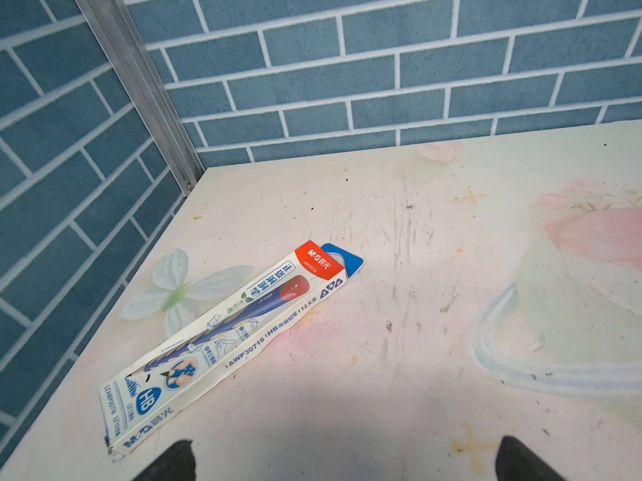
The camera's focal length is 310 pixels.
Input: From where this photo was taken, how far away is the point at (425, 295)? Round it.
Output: 0.23 m
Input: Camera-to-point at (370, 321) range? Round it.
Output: 0.22 m
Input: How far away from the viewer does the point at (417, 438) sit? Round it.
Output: 0.16 m
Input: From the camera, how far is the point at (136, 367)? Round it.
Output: 0.23 m
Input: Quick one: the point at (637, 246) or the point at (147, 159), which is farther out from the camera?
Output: The point at (147, 159)
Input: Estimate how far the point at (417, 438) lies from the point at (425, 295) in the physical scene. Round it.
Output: 0.10 m
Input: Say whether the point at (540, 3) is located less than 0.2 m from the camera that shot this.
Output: No
